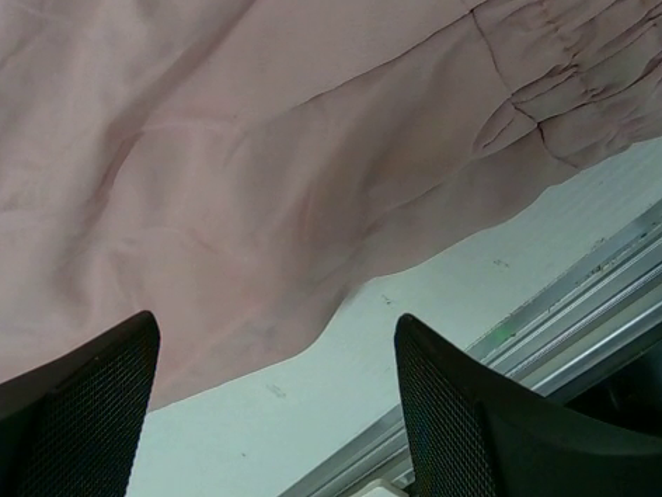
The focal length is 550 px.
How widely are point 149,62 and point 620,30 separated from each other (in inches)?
6.38

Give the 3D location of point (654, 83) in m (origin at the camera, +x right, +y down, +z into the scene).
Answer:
(0.105, -0.054, 0.186)

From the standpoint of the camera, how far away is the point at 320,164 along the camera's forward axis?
208 mm

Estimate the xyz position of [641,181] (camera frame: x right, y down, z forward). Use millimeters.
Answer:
(123, -26, 225)

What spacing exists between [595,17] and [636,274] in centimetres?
12.6

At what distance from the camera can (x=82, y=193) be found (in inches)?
9.29

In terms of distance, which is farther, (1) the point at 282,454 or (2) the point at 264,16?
(1) the point at 282,454

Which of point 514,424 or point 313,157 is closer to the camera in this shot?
point 514,424

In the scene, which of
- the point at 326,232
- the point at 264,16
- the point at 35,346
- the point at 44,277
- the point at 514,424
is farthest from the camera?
the point at 35,346

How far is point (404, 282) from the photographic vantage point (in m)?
0.263

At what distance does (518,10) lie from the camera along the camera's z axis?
18.2 cm

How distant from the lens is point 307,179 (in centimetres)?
21.1

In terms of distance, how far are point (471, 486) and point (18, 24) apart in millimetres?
228

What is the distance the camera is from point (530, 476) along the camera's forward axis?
0.213 ft

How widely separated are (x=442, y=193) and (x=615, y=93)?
6.5cm

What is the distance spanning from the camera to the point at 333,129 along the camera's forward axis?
0.667 feet

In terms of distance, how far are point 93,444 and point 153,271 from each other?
0.154 meters

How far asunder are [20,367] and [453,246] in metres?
0.242

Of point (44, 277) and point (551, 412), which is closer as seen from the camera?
point (551, 412)

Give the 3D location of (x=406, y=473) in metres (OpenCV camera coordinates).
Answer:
(0.046, 0.139, 0.339)

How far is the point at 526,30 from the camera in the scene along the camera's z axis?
0.185 meters

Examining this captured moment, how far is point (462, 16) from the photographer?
0.607 feet

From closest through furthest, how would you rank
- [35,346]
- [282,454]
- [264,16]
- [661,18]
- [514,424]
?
1. [514,424]
2. [661,18]
3. [264,16]
4. [35,346]
5. [282,454]
